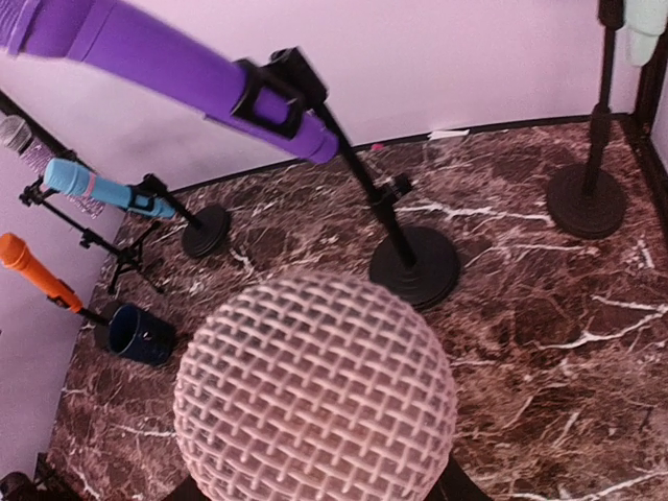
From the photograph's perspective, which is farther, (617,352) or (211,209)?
(211,209)

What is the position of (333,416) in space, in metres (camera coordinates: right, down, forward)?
(0.002, 0.031, 0.062)

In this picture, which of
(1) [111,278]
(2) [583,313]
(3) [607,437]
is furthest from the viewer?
(1) [111,278]

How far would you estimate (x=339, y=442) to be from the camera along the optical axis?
0.060 metres

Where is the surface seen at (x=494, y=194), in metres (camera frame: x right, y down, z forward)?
(0.222, -0.074, 0.430)

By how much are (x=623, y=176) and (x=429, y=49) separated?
315 mm

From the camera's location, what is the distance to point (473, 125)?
0.520 m

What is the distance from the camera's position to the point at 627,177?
1.134 ft

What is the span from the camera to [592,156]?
0.969ft

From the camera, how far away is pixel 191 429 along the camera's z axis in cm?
6.1

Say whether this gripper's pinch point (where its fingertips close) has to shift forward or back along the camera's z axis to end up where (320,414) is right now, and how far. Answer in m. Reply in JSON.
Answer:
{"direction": "back", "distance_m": 0.032}

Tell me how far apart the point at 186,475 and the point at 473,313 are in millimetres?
441

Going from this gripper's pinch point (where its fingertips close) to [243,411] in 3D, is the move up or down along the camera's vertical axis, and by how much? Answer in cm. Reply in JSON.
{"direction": "up", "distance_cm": 2.2}

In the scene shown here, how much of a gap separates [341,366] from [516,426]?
13.03 inches

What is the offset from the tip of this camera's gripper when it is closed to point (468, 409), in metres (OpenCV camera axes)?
(0.147, 0.110, 0.228)

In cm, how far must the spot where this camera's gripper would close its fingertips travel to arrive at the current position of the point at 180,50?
16.3

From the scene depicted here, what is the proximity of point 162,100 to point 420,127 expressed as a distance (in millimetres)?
460

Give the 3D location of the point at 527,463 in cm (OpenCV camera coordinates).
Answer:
(19.8, 20.6, 26.7)

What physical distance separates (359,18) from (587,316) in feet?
1.481

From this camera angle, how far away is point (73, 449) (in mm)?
538

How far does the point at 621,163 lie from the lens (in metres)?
0.358

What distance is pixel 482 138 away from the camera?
1.579 ft

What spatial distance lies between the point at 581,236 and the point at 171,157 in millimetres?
758

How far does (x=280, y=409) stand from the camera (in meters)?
0.062

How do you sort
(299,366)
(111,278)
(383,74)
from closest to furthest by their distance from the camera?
(299,366) < (383,74) < (111,278)

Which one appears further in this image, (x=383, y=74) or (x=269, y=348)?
(x=383, y=74)

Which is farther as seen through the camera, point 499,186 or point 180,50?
point 499,186
